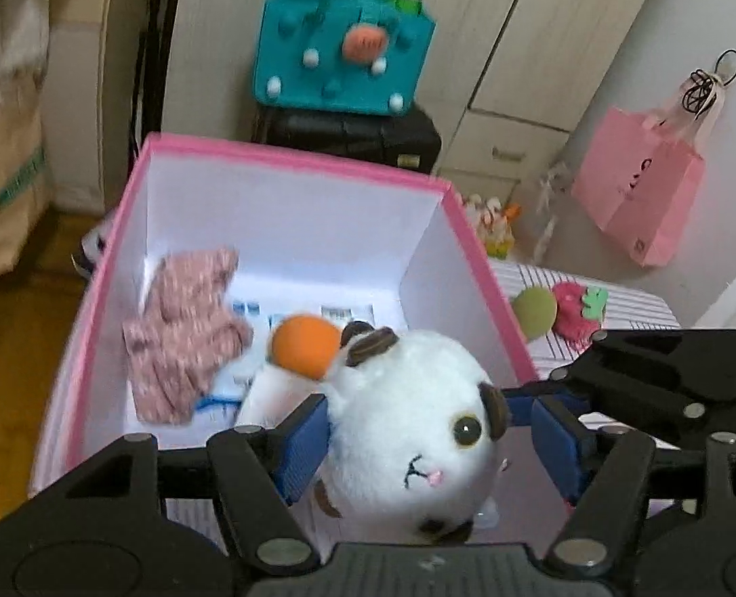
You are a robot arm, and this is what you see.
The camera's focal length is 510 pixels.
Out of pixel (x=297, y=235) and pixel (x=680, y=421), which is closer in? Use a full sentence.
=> Measured from the camera, the closer of pixel (x=297, y=235) and pixel (x=680, y=421) is pixel (x=680, y=421).
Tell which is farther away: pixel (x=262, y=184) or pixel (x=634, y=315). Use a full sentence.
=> Comparing how far pixel (x=262, y=184) and pixel (x=634, y=315) are from the camera, the farther is pixel (x=634, y=315).
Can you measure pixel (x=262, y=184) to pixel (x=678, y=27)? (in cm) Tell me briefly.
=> Straight-line distance, pixel (x=262, y=184) to pixel (x=678, y=27): 111.2 centimetres.
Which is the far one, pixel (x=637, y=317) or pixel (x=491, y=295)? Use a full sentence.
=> As for pixel (x=637, y=317) and pixel (x=491, y=295), the farther away is pixel (x=637, y=317).
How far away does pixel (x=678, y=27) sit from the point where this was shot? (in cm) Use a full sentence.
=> The camera sees pixel (x=678, y=27) at a depth of 88.0 centimetres.
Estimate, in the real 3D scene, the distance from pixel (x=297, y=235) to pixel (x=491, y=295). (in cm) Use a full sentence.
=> The Euclidean distance from pixel (x=297, y=235) to pixel (x=491, y=295) measures 13.8 centimetres.
